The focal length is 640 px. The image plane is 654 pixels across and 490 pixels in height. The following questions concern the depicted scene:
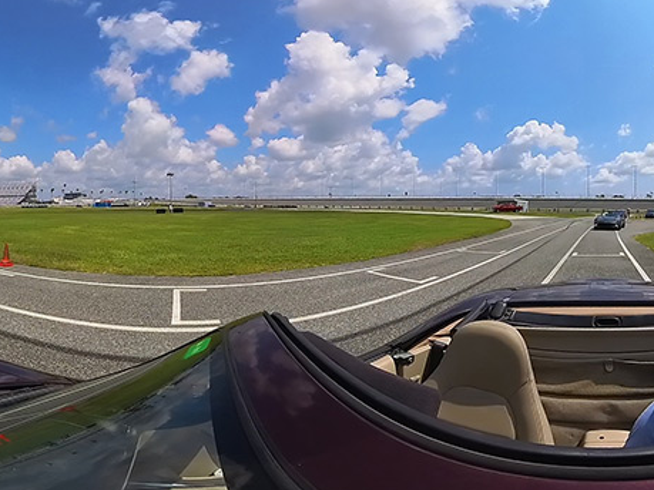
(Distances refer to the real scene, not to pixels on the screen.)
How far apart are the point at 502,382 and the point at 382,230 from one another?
78.2 feet

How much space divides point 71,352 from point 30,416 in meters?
3.78

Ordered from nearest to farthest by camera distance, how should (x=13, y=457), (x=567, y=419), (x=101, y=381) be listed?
1. (x=13, y=457)
2. (x=101, y=381)
3. (x=567, y=419)

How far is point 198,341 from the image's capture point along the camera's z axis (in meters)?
1.73

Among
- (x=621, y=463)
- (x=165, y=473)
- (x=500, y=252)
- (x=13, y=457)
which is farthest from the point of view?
(x=500, y=252)

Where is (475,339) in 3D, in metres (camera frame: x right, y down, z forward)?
(0.44, 0.30, 2.15)

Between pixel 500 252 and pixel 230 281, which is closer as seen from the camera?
pixel 230 281

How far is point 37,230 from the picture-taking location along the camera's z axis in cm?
1929

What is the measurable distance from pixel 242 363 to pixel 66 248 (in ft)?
42.9

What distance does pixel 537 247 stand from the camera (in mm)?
21146

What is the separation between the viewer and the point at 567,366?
334cm

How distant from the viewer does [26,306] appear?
7038mm

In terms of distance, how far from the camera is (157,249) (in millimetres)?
13832

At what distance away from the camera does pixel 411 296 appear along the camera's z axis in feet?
31.5

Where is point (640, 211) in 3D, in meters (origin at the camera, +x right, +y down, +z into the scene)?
(34.73, -4.00, 80.07)

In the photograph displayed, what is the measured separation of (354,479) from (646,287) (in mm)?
3449

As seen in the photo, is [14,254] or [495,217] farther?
[495,217]

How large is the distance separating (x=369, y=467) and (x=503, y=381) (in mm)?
1249

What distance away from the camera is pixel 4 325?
6118 mm

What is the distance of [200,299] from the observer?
827 centimetres

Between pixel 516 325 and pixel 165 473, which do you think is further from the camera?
pixel 516 325

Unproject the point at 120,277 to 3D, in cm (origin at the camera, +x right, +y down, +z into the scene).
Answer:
(-329, 52, 975)

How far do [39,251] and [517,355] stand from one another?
12.1 metres
